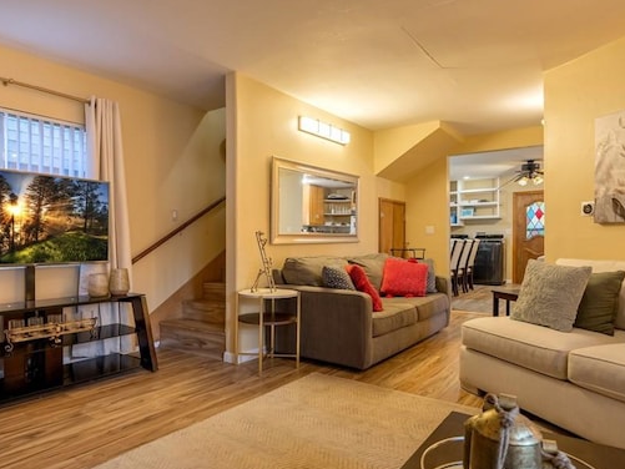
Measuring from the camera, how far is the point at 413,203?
674 centimetres

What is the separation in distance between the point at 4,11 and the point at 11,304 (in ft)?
6.53

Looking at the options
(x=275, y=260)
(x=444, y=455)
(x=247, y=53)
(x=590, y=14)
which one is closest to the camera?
(x=444, y=455)

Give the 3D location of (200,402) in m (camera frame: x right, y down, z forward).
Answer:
(-0.75, 1.12, 2.80)

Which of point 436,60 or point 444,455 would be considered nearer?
point 444,455

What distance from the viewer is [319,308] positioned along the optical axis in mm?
3588

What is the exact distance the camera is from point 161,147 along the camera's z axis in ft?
14.3

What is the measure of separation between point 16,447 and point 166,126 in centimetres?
317

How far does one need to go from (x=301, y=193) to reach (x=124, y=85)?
2.06 metres

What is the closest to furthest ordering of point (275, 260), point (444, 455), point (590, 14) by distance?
1. point (444, 455)
2. point (590, 14)
3. point (275, 260)

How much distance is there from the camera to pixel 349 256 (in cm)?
536

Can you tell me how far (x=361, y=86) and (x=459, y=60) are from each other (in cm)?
100

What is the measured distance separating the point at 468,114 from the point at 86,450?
4.91 meters

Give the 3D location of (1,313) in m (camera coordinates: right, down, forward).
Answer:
(-2.01, 0.51, 2.70)

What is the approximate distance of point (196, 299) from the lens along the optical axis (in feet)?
15.4

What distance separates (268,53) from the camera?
3.29 metres

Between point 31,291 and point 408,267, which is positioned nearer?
point 31,291

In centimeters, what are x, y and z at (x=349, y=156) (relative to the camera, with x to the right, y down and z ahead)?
(50, -104, 544)

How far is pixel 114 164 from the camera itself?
3711 mm

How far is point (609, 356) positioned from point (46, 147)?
166 inches

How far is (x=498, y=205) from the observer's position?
31.9ft

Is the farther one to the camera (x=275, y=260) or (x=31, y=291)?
(x=275, y=260)

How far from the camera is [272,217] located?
13.6 ft
